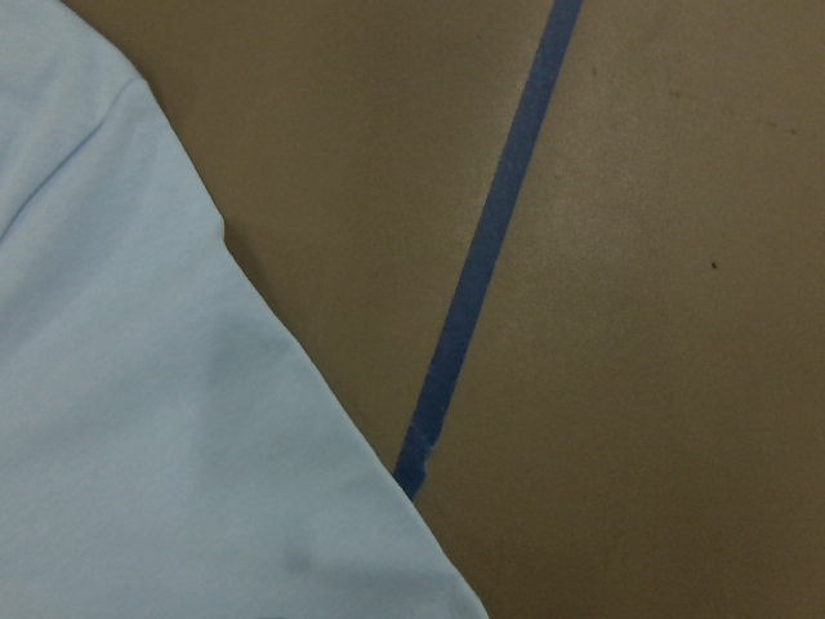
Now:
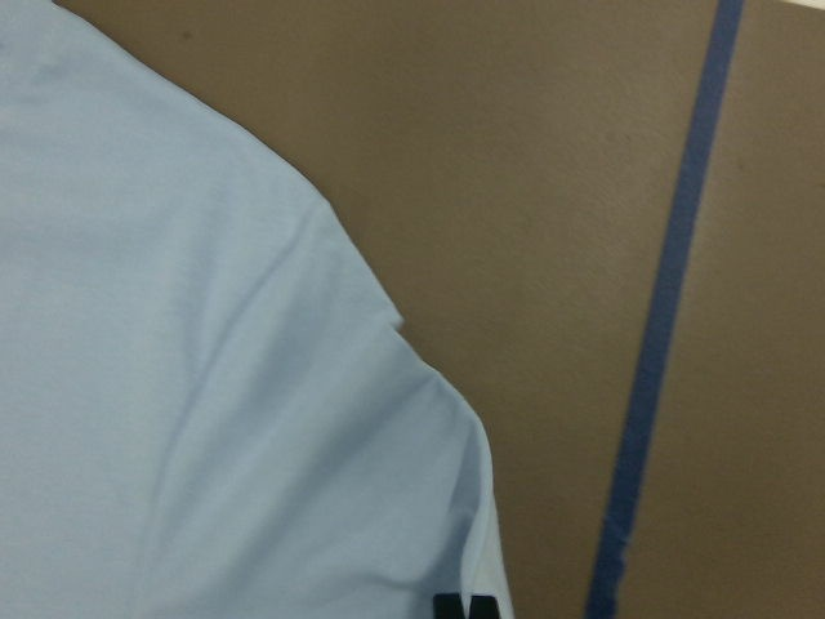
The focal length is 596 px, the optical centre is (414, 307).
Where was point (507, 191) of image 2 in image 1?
[342, 82]
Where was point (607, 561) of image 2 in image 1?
[408, 471]
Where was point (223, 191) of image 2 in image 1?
[31, 65]
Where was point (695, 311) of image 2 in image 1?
[527, 216]
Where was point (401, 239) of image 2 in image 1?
[222, 125]
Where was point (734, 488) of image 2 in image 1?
[548, 399]
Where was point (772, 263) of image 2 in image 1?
[613, 172]
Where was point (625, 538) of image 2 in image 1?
[430, 447]
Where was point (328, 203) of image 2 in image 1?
[145, 82]
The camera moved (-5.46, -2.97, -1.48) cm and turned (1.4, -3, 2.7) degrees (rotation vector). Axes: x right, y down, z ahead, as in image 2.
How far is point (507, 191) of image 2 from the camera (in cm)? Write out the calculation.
Same point in image 1: (342, 82)
Lens distortion: small
Corrected for the turn = (342, 82) rotated by (-1.4, 3, -2.7) degrees = (364, 102)
Shift in x = 364 − 507 = -143 px
Pixels from centre = 364 − 414 = -50 px
Depth = (focal length × move right − pixels from centre × move ahead) / shift = (596 × (-5.46) − (-50) × (-1.48)) / (-143) = (-3254.16 − 74) / (-143) = -3328.16 / (-143) = 23.3 cm
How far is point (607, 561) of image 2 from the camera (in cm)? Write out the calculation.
Same point in image 1: (408, 471)
Lens distortion: small
Corrected for the turn = (408, 471) rotated by (-1.4, 3, -2.7) degrees = (447, 486)
Shift in x = 447 − 607 = -160 px
Pixels from centre = 447 − 414 = 33 px
Depth = (focal length × move right − pixels from centre × move ahead) / shift = (596 × (-5.46) − 33 × (-1.48)) / (-160) = (-3254.16 − (-48.84)) / (-160) = -3205.32 / (-160) = 20.0 cm
